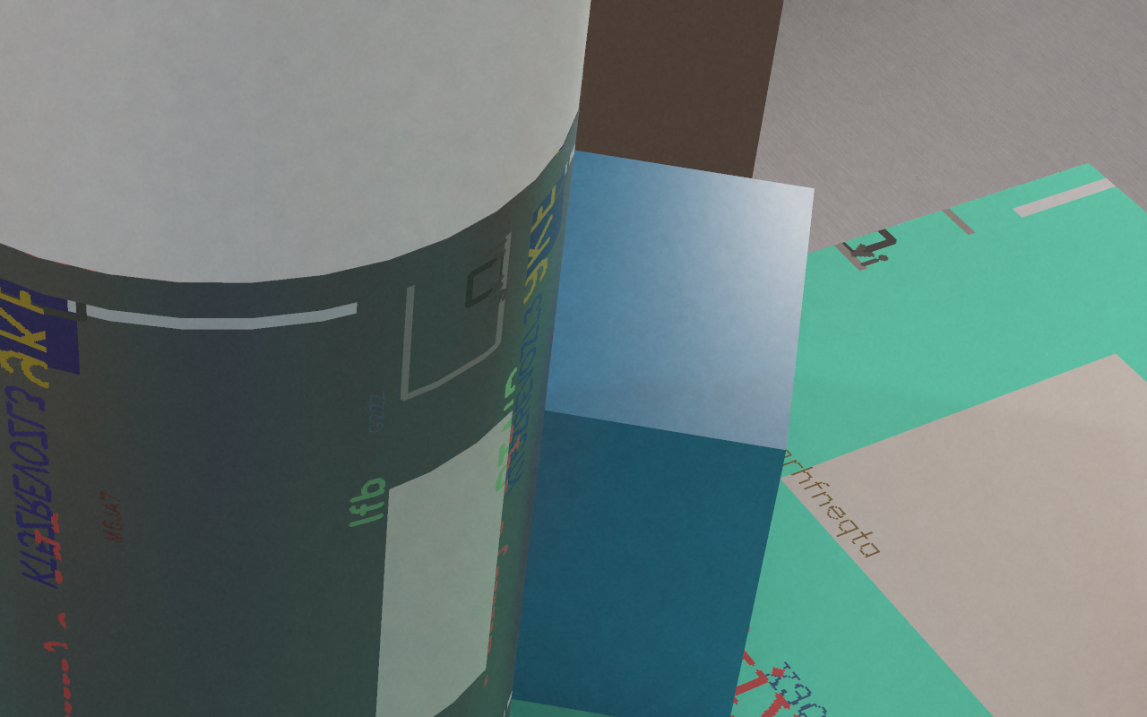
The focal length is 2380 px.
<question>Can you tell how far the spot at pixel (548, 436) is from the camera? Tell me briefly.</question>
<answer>About 342 mm from the camera.</answer>
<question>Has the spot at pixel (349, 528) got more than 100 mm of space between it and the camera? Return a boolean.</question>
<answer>True</answer>
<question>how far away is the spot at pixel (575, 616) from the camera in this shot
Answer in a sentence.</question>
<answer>Its depth is about 366 mm.</answer>
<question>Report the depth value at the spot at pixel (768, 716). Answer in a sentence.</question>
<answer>I'd estimate 382 mm.</answer>
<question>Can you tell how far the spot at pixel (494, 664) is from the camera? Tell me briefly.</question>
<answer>286 mm.</answer>
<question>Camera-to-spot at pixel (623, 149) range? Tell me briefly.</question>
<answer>Maybe 613 mm.</answer>
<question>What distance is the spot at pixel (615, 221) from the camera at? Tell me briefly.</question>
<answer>About 373 mm from the camera.</answer>
